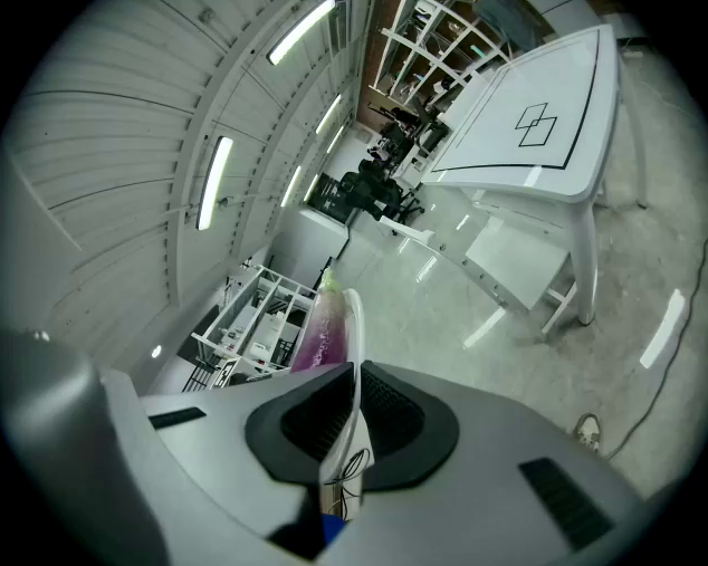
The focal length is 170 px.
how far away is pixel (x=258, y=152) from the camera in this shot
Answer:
2009 mm
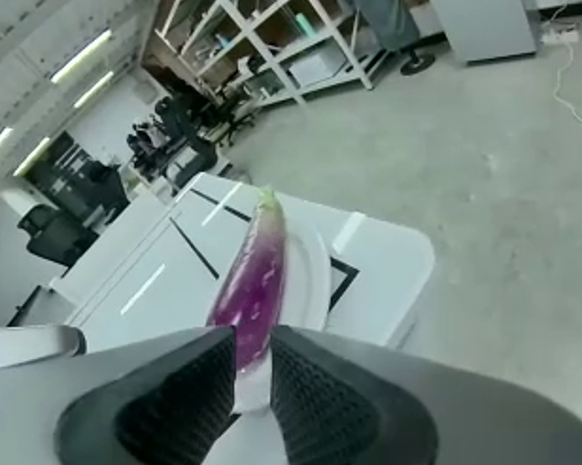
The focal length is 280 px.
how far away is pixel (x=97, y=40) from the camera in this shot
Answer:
2920 mm
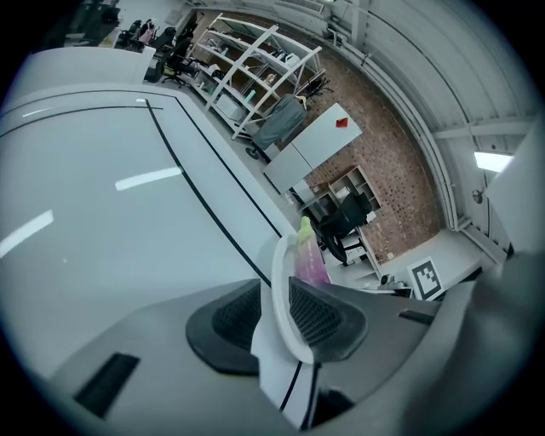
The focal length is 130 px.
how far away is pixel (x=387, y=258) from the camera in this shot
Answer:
2229 mm
